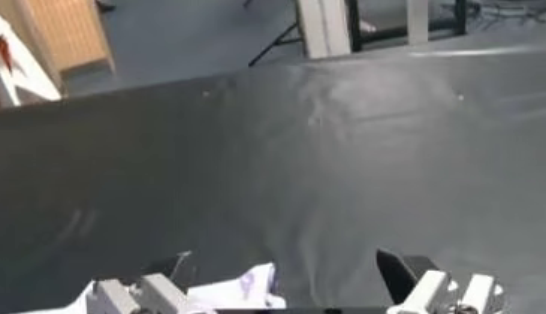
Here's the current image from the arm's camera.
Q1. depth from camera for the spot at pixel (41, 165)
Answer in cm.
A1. 53 cm

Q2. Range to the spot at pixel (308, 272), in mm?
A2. 344 mm

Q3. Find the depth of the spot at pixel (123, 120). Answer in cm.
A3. 57 cm

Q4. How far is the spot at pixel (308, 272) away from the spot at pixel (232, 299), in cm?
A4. 6 cm

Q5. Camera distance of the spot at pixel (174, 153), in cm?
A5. 50 cm

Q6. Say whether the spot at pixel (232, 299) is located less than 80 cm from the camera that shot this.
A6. yes

